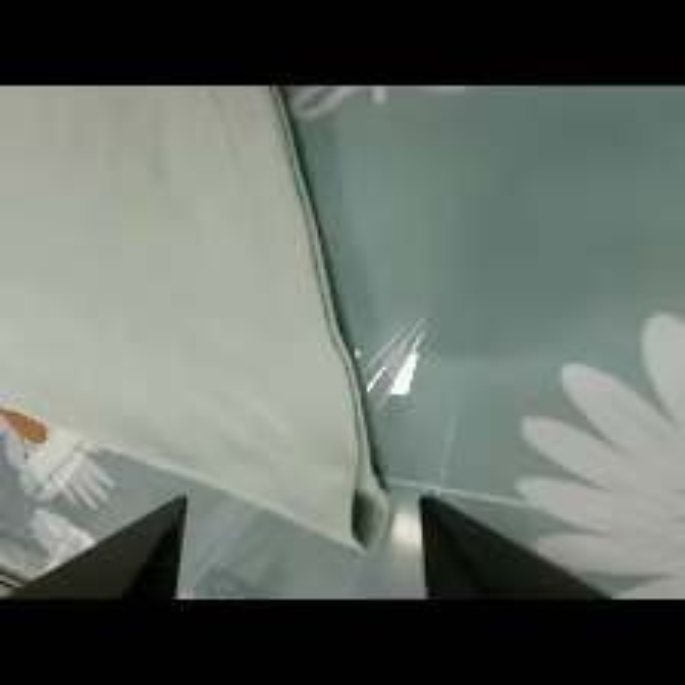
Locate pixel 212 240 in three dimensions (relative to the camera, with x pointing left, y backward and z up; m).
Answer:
(0.025, -0.203, 0.041)

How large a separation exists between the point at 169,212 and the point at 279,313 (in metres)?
0.045

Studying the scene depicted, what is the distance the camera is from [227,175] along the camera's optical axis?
0.186 metres

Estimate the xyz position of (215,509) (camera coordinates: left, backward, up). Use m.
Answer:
(0.035, -0.296, -0.054)

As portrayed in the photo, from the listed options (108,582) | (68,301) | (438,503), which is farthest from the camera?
(68,301)

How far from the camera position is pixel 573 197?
136 mm

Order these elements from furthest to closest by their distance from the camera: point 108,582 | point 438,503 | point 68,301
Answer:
point 68,301, point 438,503, point 108,582

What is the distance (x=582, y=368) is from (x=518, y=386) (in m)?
0.017

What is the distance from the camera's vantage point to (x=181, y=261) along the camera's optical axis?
0.217 m

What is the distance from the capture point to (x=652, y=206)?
12.9cm

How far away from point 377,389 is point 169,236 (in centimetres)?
7.9

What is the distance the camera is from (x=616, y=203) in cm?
13.2

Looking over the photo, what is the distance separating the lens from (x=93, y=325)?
266mm

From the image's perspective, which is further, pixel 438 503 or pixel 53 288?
pixel 53 288

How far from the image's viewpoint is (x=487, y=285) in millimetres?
157

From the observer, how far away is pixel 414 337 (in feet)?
0.583

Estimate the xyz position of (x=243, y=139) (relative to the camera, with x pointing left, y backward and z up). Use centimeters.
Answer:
(1.4, -17.5, 6.0)

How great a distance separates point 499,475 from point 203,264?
0.345ft

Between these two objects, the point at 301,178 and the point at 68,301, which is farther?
the point at 68,301

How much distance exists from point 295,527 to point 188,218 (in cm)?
12.4

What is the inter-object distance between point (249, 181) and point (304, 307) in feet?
0.120

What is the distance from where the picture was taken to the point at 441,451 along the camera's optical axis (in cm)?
19.5
